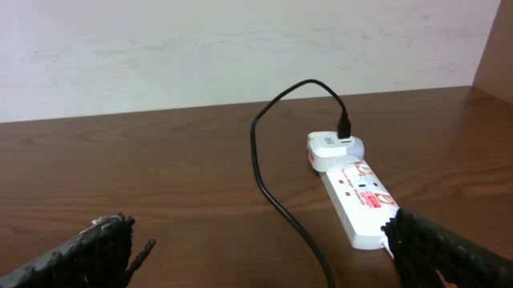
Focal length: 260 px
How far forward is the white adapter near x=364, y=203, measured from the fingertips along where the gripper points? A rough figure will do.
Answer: Roughly 17 centimeters.
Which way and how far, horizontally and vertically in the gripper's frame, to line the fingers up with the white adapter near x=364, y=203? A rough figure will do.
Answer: Shift 12 centimeters to the right and 11 centimeters down.
